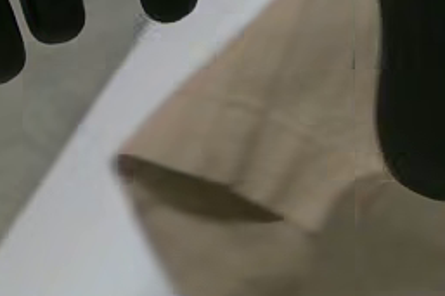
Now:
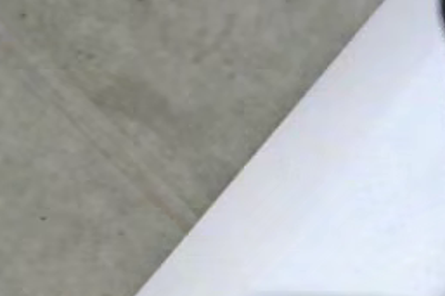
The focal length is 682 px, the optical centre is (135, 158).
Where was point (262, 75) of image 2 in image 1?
[108, 12]
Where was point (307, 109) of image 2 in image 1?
[150, 42]
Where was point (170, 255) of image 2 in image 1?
[42, 183]
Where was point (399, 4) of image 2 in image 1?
out of view
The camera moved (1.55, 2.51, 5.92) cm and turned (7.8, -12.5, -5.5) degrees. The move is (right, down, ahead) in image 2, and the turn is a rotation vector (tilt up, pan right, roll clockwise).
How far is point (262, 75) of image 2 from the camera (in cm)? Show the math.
Same point in image 1: (108, 12)
Lens distortion: small
Without the rotation = (108, 12) rotated by (-7.8, 12.5, 5.5) degrees = (267, 111)
Shift in y = 111 - 75 = 36 px
Pixels from centre = 111 - 158 = -47 px
Depth = (focal length * move down - pixels from centre * move ahead) / shift = (682 * 2.51 - (-47) * 5.92) / 36 = (1711.82 - (-278.24)) / 36 = 1990.06 / 36 = 55.3 cm
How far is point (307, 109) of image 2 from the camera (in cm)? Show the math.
Same point in image 1: (150, 42)
Lens distortion: small
Without the rotation = (150, 42) rotated by (-7.8, 12.5, 5.5) degrees = (308, 143)
Shift in y = 143 - 109 = 34 px
Pixels from centre = 143 - 158 = -15 px
Depth = (focal length * move down - pixels from centre * move ahead) / shift = (682 * 2.51 - (-15) * 5.92) / 34 = (1711.82 - (-88.8)) / 34 = 1800.62 / 34 = 53.0 cm
